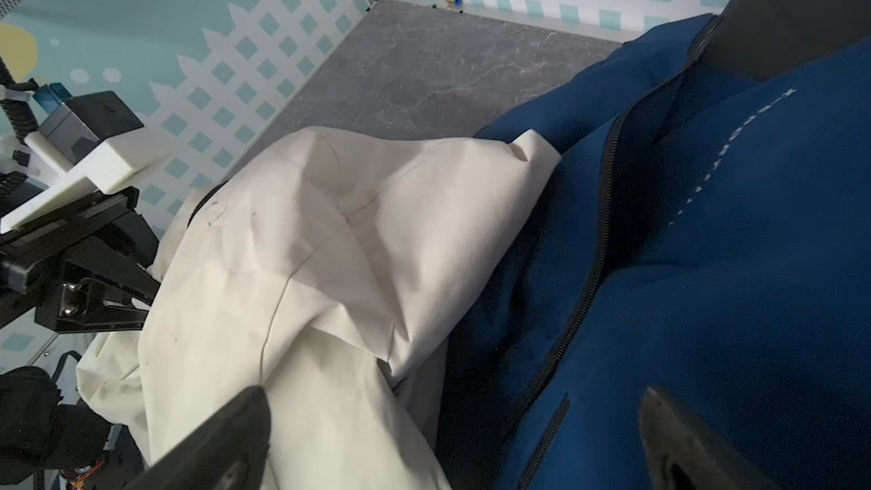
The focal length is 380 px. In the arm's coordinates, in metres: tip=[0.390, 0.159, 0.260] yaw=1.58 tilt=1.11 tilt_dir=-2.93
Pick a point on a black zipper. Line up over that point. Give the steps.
Black zipper: at (563, 406)
Going straight down, the gripper lands at: (537, 446)
Error right in the image: about 0.014 m
Error up in the image: about 0.013 m
Image right, in the arm's axes = (cos(yaw), sin(yaw)) = (cos(1.58), sin(1.58)) = (-0.009, 1.000)
Image up, in the arm's axes = (-sin(yaw), cos(yaw)) = (-1.000, -0.009)
Move = error right * image right + error up * image up = 0.014 * (-0.009, 1.000) + 0.013 * (-1.000, -0.009) = (-0.013, 0.014) m
New position = tip + move = (0.390, 0.159) + (-0.013, 0.014) = (0.377, 0.173) m
Distance to move = sqrt((-0.013)^2 + 0.014^2) = 0.019 m
Already lined up (within 0.02 m)? 0.019 < 0.02, so yes
